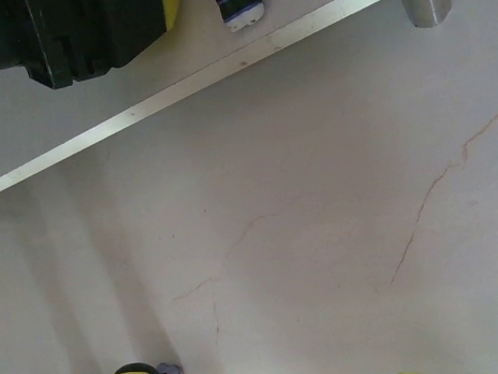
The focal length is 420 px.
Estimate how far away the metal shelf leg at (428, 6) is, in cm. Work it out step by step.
Actual span: about 2.6 cm
Opposite edges: (404, 6), (450, 6)
Span in the image = 450 - 404 = 46 px
Depth = focal length * actual span / span in the image = 420 * 2.6 / 46 = 23.7 cm
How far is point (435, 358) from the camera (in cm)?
22.4
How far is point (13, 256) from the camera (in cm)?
41.5
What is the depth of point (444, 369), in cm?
22.1
